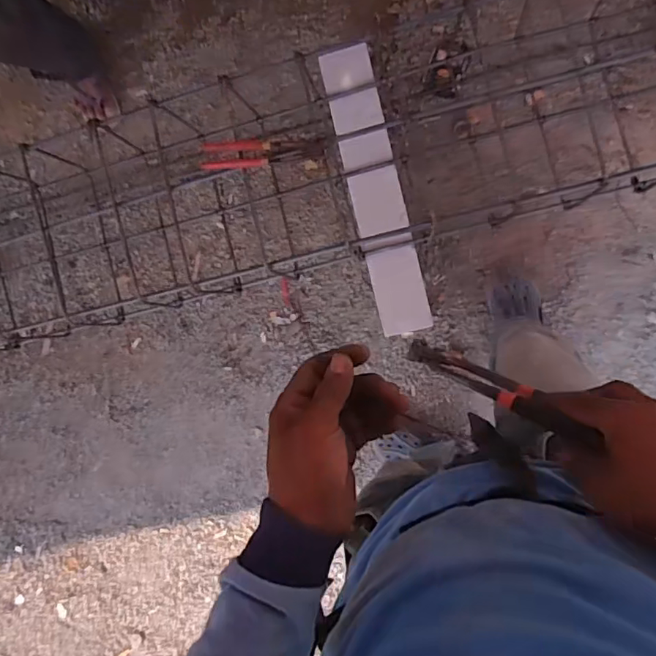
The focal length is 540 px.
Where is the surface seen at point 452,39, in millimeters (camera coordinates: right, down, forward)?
(283, -659, 1227)

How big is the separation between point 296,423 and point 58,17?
1270 millimetres

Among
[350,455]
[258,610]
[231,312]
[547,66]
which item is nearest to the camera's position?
[258,610]

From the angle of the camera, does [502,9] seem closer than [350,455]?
No

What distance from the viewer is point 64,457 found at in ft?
4.433

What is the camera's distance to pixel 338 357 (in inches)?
14.93

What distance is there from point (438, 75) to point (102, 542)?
1375 mm

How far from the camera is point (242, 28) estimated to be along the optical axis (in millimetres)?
1308

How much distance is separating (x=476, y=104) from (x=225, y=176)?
582 mm

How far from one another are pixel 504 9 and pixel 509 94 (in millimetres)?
235

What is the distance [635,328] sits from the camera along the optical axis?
1.160 metres

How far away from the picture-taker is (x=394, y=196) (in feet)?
3.421

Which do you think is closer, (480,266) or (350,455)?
(350,455)

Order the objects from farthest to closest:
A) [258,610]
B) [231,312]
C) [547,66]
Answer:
[231,312], [547,66], [258,610]

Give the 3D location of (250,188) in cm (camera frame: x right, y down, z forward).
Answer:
(-18.3, -33.0, 127.2)

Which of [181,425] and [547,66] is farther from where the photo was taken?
[181,425]

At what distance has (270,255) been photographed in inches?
51.35

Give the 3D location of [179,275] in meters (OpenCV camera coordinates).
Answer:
(-0.363, -0.128, 1.311)

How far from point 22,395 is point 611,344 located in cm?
142.6

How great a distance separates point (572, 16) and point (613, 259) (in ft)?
1.660

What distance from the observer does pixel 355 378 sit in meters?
0.376

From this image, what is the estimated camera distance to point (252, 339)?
4.262ft

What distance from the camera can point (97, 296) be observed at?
1376 millimetres
